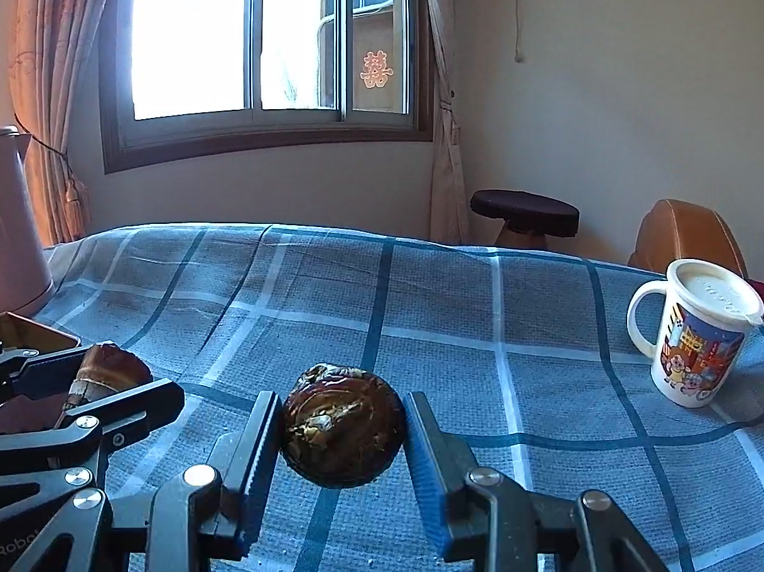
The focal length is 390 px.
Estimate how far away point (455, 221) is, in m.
2.28
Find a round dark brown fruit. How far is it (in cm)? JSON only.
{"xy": [342, 426], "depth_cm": 10.0}
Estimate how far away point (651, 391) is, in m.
0.23
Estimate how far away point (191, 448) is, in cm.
20.5
